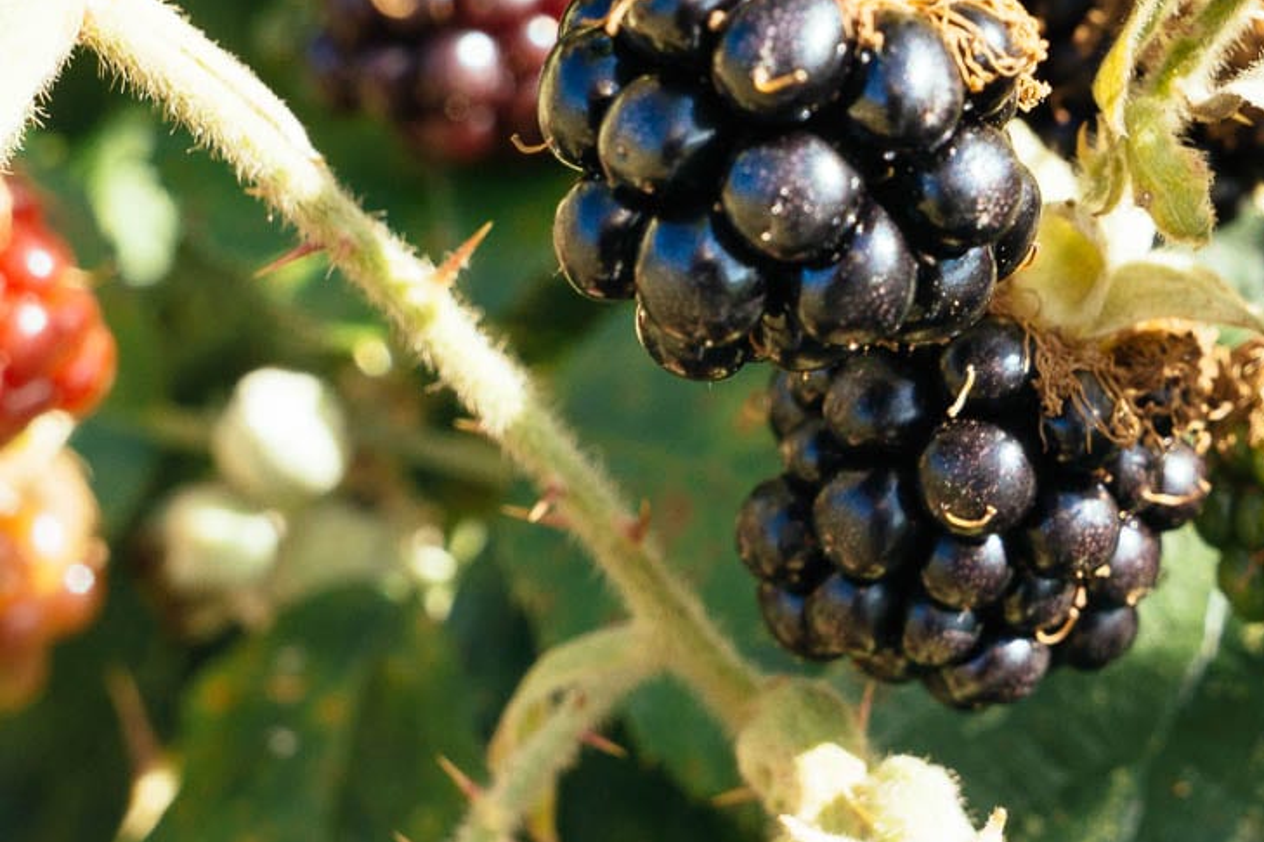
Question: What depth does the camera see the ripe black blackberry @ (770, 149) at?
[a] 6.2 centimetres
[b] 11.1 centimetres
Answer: [b] 11.1 centimetres

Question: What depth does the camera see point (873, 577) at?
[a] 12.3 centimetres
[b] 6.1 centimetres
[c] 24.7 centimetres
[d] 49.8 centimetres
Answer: [a] 12.3 centimetres

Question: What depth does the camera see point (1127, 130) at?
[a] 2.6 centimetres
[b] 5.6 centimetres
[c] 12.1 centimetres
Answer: [c] 12.1 centimetres

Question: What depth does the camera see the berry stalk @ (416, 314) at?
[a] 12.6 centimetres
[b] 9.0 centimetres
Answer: [a] 12.6 centimetres

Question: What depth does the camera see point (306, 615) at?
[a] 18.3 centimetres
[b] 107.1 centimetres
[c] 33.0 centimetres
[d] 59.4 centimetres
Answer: [a] 18.3 centimetres

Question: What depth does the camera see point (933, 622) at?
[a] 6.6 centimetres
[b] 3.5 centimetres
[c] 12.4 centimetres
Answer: [c] 12.4 centimetres

